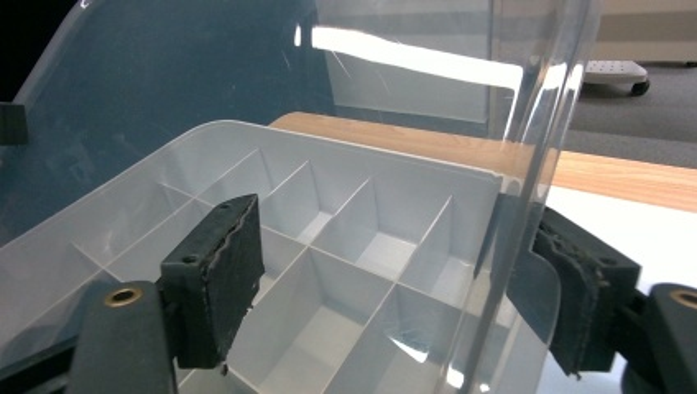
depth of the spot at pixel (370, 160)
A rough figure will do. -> Approx. 26 cm.
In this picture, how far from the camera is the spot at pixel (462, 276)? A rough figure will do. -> Approx. 24 cm.
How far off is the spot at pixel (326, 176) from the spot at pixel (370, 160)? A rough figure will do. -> Approx. 5 cm.
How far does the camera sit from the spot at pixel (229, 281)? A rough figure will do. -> Approx. 8 cm.
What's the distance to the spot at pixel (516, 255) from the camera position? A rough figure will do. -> Approx. 8 cm.
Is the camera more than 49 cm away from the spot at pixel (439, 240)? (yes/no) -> No.
